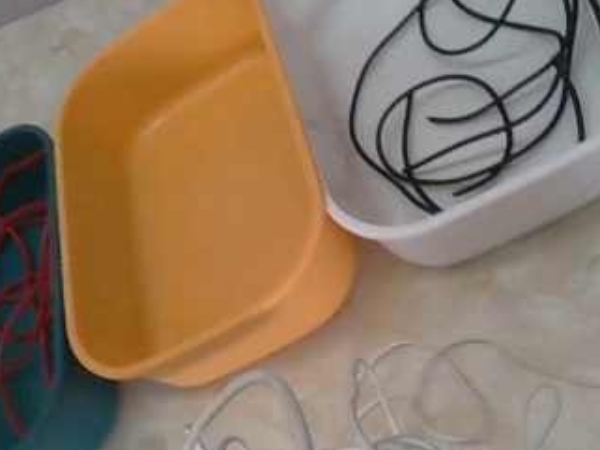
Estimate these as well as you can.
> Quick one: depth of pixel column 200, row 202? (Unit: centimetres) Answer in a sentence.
Relative to the camera, pixel column 200, row 202 sits at a depth of 48.1 cm.
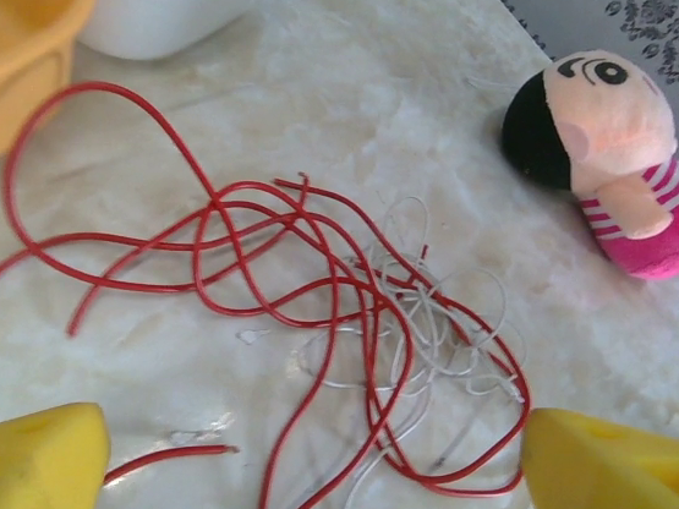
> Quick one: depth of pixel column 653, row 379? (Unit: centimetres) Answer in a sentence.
Relative to the camera, pixel column 653, row 379 sits at a depth of 34.4 cm.
